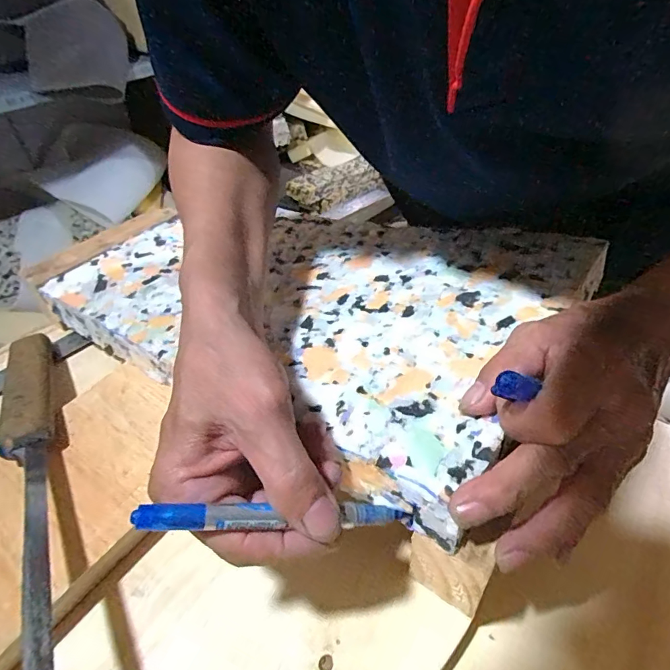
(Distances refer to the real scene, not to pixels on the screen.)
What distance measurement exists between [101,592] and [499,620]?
23.4cm

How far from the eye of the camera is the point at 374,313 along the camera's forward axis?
1.041 ft

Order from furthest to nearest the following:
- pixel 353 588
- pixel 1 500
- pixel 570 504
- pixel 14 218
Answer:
pixel 14 218
pixel 1 500
pixel 353 588
pixel 570 504

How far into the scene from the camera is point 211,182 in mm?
293

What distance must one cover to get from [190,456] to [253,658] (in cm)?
12.8

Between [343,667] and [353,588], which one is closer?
[343,667]

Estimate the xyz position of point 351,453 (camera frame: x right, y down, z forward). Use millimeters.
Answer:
(9, 61, 224)

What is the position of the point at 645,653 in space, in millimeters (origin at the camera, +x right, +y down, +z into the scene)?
(166, 171, 234)

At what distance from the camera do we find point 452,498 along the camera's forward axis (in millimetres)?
197

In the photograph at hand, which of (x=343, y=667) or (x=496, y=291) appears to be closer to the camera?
(x=343, y=667)

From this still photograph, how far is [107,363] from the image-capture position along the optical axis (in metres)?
0.414

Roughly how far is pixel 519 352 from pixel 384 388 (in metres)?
0.076

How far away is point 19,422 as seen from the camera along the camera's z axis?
293 millimetres

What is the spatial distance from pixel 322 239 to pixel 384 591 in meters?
0.314

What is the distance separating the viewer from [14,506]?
0.277 metres

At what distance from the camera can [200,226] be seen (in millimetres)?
268

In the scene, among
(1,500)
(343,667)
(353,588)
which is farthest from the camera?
(1,500)

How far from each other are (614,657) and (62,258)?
537mm

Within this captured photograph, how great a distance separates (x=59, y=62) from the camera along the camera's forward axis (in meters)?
1.101

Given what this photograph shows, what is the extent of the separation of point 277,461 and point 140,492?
0.149 meters

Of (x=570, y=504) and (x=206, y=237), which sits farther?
(x=206, y=237)

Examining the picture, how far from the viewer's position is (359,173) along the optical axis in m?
1.781

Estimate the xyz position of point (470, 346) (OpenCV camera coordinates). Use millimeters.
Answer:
(84, 7, 269)
